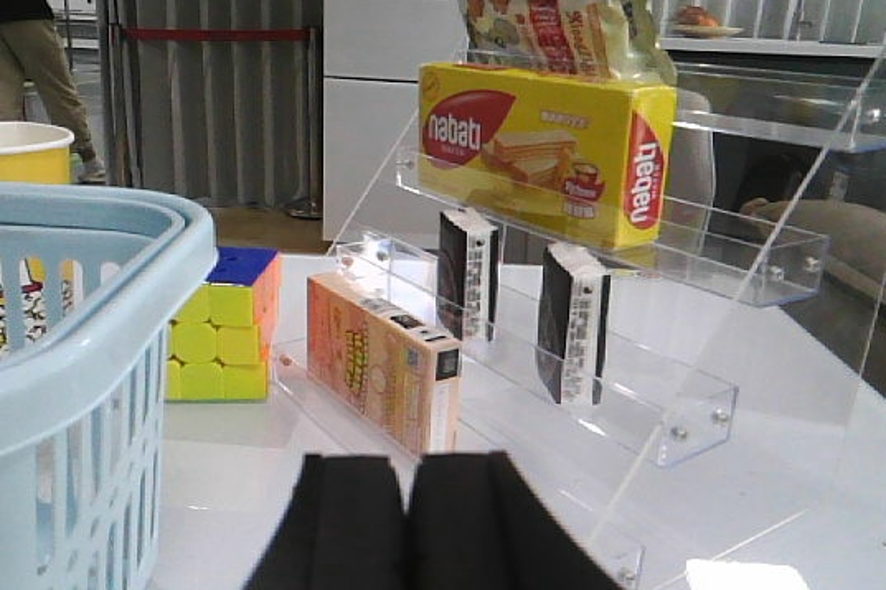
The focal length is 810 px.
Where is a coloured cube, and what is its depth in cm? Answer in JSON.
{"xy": [221, 333], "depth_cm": 55.8}
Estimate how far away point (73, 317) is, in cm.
23.6
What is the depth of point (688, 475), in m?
0.517
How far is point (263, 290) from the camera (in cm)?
58.0
